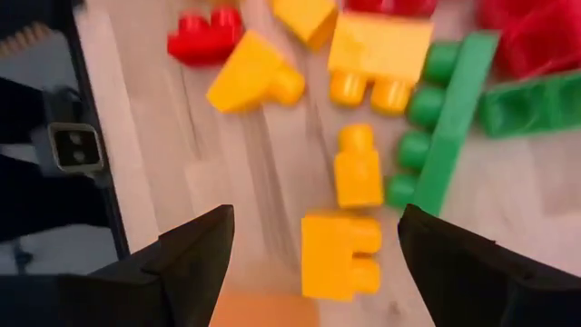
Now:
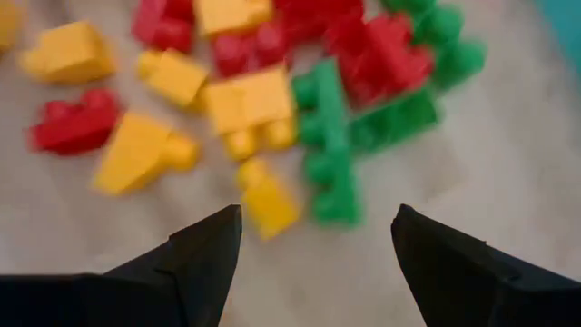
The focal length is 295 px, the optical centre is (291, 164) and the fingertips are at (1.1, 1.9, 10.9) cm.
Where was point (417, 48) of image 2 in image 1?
out of view
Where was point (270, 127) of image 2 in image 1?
[383, 85]
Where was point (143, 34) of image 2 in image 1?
out of view
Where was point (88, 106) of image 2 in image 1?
[218, 23]
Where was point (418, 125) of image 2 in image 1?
[579, 119]
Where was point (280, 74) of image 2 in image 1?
[418, 29]
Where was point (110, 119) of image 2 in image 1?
[234, 38]
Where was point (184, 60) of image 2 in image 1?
out of view
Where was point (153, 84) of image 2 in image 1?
[279, 9]
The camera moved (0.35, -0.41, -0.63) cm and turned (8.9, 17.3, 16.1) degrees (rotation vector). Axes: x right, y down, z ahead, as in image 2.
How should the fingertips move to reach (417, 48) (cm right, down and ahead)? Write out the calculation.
In image 1: out of view, so can't triangulate
Estimated depth ≈ 23.2 cm
Right of the camera = (x - centre x) × depth / focal length = (417 - 291) × 23.2 / 295 = 9.9 cm
Down from the camera = (y - centre y) × depth / focal length = (48 - 164) × 23.2 / 295 = -9.1 cm
From the fingertips = (right, down, depth) - fingertips = (9.9, -9.1, 23.2) - (1.1, 1.9, 10.9) = (8.8, -11.0, 12.3) cm
Would the fingertips close on that exact spot? no
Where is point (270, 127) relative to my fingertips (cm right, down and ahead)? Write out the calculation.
In image 1: (383, 85)
Lens distortion: small
Corrected for the turn = (383, 85) rotated by (-8.9, -17.3, -16.1) degrees = (273, 125)
Disparity in x = 273 - 270 = 3 px, too small to triangulate
Estimated depth ≈ 22.5 cm
Right of the camera = (x - centre x) × depth / focal length = (270 - 291) × 22.5 / 295 = -1.6 cm
Down from the camera = (y - centre y) × depth / focal length = (127 - 164) × 22.5 / 295 = -2.8 cm
From the fingertips = (right, down, depth) - fingertips = (-1.6, -2.8, 22.5) - (1.1, 1.9, 10.9) = (-2.7, -4.7, 11.6) cm
Would the fingertips close on that exact spot? no
